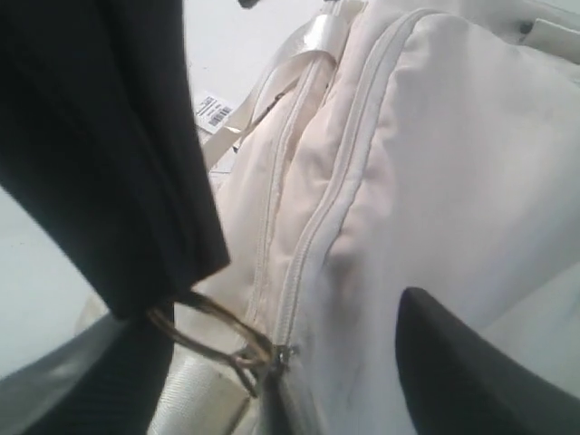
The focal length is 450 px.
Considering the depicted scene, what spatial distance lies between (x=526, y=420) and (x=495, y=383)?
11 millimetres

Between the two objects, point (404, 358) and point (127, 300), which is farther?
point (404, 358)

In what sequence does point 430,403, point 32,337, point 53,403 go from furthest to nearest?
1. point 32,337
2. point 430,403
3. point 53,403

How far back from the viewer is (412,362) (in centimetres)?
11.3

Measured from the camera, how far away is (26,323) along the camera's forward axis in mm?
311

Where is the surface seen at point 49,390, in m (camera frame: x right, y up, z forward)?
(-0.035, -0.028, 0.067)

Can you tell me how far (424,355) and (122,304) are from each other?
6.9 cm

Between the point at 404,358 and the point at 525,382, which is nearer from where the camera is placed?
the point at 525,382

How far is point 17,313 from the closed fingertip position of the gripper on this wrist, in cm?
27.4

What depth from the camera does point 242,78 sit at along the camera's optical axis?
0.505m

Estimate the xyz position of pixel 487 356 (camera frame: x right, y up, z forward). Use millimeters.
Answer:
(38, -29, 86)

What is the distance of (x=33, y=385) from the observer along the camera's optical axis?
0.223ft

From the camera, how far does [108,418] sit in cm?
8.5

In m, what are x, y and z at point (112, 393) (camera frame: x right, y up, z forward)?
(-0.034, -0.037, 0.087)

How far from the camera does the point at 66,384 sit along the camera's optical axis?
0.227 ft

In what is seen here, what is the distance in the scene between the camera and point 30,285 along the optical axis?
327mm

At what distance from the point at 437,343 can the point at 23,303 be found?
1.029 feet

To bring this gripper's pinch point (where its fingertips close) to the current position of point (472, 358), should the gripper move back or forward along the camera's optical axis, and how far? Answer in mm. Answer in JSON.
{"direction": "back", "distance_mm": 35}

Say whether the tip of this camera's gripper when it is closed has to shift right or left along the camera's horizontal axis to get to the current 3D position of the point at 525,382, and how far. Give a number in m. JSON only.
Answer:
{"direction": "right", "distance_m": 0.041}

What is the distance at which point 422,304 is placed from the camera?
0.357 ft

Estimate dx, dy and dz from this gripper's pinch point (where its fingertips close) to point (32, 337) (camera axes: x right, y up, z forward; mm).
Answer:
(-174, -61, 186)

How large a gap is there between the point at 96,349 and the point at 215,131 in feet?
1.265

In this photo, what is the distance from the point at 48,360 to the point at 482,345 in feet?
0.264

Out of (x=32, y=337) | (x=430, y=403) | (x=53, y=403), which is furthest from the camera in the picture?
(x=32, y=337)

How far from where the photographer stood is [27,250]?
0.342 m

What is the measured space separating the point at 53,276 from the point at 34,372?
29.5cm
